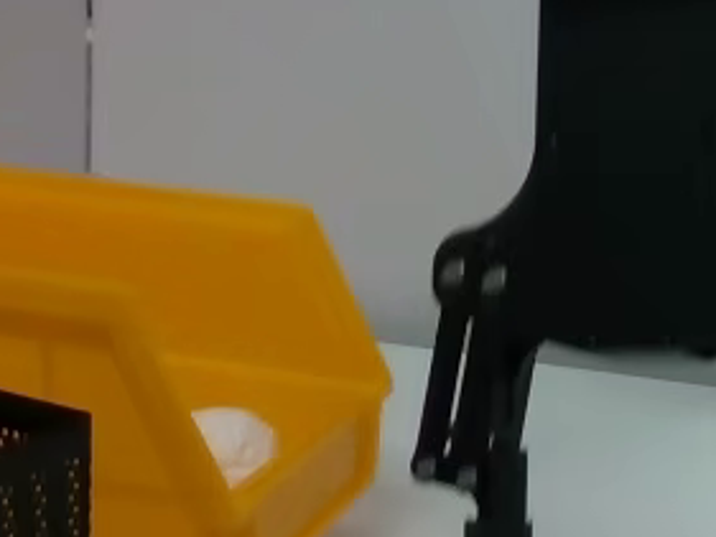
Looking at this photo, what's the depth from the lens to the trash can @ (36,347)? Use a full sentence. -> The range from the camera to the trash can @ (36,347) is 441 millimetres.
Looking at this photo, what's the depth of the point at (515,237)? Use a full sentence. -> The range from the camera to the point at (515,237) is 367 millimetres.
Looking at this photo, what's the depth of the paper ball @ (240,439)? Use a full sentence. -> The range from the camera to the paper ball @ (240,439) is 531 millimetres.
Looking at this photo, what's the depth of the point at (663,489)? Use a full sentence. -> The range from the camera to the point at (663,489) is 634 millimetres.
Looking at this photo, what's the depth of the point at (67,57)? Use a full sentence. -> The range from the camera to the point at (67,57) is 868 millimetres.
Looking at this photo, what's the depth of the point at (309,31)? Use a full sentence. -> The range from the camera to the point at (309,31) is 844 millimetres.
